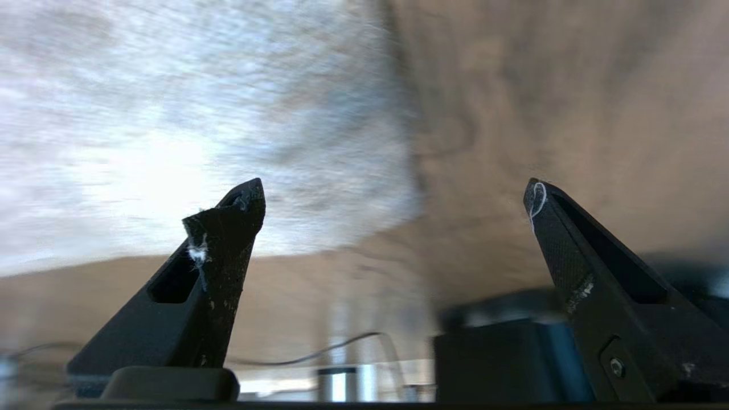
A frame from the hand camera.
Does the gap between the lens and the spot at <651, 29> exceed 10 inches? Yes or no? no
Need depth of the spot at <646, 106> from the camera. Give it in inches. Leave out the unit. 8.6
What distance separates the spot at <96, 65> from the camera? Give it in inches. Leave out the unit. 5.9
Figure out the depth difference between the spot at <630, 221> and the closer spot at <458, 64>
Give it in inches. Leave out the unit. 7.5
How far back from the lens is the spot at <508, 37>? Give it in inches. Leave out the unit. 6.7
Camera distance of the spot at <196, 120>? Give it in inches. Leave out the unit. 7.0
